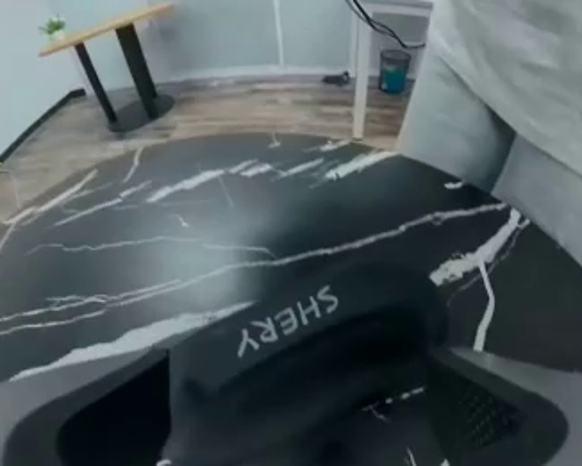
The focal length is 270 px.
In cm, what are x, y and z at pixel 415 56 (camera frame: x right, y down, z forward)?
(96.7, -138.2, 174.0)

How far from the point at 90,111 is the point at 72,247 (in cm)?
267.3

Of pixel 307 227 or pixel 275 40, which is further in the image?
pixel 275 40

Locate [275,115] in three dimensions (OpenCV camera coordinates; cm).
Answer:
(-10.0, -75.9, 163.2)

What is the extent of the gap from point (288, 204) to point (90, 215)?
0.210 m

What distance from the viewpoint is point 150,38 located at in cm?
177.8

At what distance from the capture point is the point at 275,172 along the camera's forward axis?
0.844ft

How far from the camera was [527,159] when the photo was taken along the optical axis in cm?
19.8

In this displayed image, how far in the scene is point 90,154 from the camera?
1.565m

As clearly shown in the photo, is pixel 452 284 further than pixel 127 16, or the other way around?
pixel 127 16

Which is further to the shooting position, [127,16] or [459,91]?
[127,16]

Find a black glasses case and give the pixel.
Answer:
[299, 365]

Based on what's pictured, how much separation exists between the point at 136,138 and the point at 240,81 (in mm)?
959

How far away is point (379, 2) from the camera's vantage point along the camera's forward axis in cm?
96.1

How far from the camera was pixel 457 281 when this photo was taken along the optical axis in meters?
0.176

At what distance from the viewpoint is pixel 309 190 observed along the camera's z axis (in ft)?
0.786

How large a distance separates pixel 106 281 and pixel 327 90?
1.987m

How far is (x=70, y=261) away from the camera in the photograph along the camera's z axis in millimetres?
212
